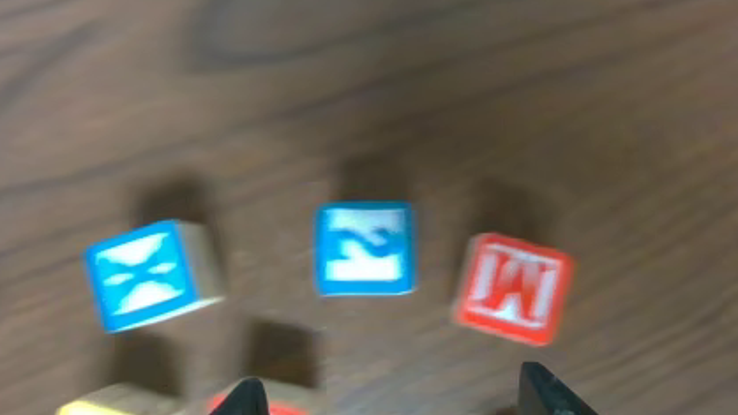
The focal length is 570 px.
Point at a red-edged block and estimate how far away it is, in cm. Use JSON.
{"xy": [518, 272], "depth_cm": 18.4}
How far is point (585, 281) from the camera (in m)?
0.213
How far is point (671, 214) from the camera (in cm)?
21.4
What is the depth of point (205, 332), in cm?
22.0
